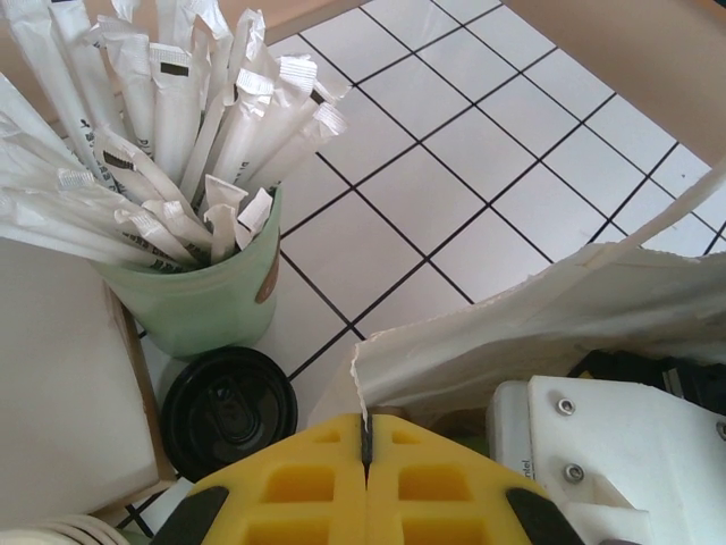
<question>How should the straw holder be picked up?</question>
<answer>Grip it gently around its sides and keep it upright so that nothing spills out.</answer>
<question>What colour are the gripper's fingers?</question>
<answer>Yellow with black parts</answer>
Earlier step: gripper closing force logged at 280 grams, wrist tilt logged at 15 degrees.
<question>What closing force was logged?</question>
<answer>280 grams</answer>
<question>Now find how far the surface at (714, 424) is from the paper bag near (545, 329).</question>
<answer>5.8 centimeters</answer>
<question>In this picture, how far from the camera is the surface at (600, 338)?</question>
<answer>17.3 centimeters</answer>
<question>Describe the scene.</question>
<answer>A green cup full of paper-wrapped straws stands on a white tiled surface with dark grout lines, with a black lid beside it. A pale paper bag with a torn-looking edge is on the right, and a yellow gripper reaches in from the bottom.</answer>
